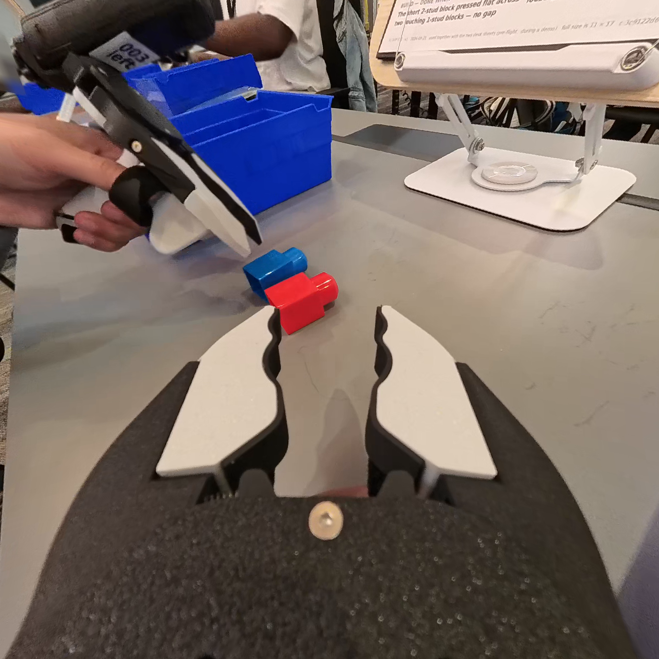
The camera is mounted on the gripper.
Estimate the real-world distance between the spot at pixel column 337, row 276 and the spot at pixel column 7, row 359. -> Around 1913 mm.
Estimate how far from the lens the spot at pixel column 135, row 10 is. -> It's 164 mm away.
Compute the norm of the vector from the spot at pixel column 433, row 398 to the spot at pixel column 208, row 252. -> I'd say 348 mm.
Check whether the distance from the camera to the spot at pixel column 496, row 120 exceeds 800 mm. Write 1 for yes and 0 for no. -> 1
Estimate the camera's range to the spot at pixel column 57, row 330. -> Roughly 287 mm from the viewpoint.
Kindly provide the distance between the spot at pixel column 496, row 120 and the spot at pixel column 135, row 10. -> roughly 2114 mm
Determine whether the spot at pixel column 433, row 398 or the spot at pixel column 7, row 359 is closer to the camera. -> Looks like the spot at pixel column 433, row 398.
